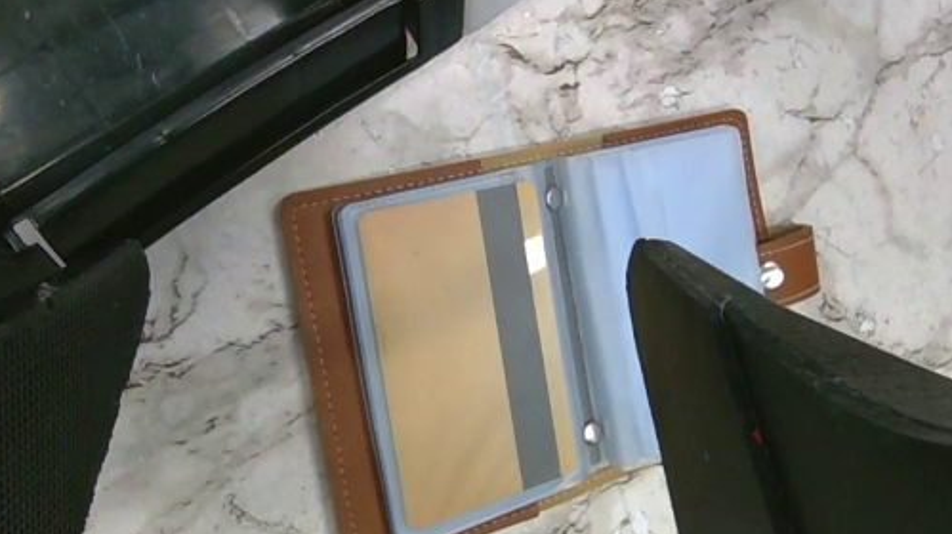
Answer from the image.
Input: How big is the tan credit card along its longest side, in cm? Leave out the unit.
Output: 9
